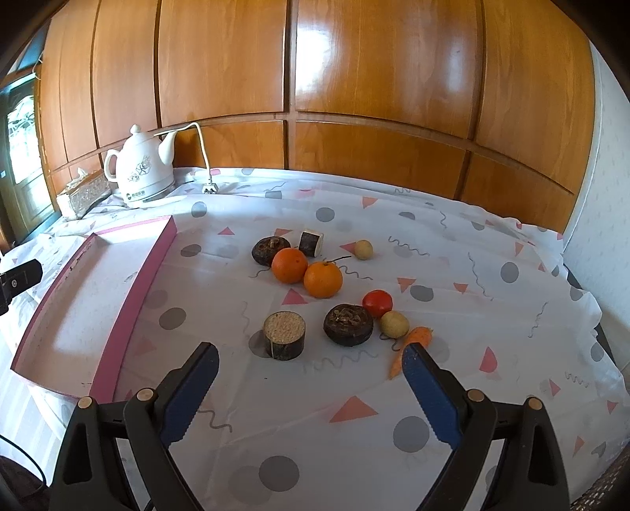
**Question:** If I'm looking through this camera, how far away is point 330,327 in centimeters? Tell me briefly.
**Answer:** 20.5 cm from the camera.

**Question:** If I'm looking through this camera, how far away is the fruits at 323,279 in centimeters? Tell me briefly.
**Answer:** 24.1 cm from the camera.

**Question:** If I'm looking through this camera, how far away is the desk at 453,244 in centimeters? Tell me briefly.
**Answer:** 31.1 cm from the camera.

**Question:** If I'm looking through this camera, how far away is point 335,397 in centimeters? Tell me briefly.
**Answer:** 16.8 cm from the camera.

